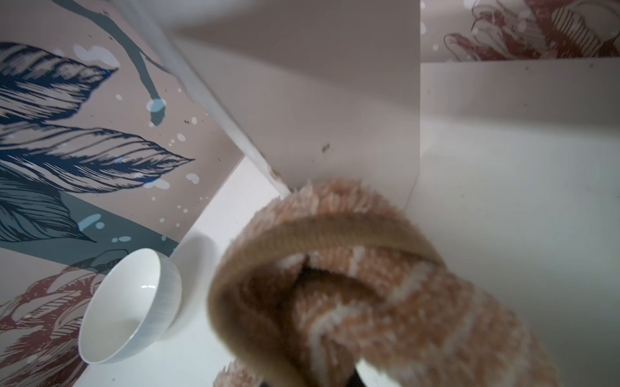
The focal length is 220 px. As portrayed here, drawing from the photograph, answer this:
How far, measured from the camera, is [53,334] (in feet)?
1.040

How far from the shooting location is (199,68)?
5.5cm

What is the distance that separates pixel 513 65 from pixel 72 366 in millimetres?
784

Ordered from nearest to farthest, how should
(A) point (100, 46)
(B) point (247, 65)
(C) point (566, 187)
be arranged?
1. (B) point (247, 65)
2. (C) point (566, 187)
3. (A) point (100, 46)

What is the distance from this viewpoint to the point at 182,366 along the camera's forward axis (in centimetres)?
25.0

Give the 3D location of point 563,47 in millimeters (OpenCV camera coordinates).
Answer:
(345, -184, 294)

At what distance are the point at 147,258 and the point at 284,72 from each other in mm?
323

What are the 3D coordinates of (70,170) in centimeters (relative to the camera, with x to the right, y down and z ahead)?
(-31.7, -2.7, 28.7)

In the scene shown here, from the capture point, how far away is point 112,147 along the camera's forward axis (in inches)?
12.42

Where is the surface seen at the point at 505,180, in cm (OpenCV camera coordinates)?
(20.6, -1.2, 22.8)

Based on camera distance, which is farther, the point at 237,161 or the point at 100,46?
the point at 237,161

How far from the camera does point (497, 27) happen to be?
318 mm

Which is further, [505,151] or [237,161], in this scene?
[237,161]

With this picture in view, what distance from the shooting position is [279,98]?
73mm

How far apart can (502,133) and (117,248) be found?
1.856ft

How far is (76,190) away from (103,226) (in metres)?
0.061

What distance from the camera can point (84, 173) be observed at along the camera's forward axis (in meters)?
0.298

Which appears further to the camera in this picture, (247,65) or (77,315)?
(77,315)

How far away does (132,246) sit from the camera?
36.6 centimetres

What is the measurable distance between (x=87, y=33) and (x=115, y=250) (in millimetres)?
285

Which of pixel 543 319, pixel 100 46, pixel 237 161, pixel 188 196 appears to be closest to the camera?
pixel 543 319

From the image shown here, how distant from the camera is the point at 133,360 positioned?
278mm

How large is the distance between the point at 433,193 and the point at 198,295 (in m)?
0.320
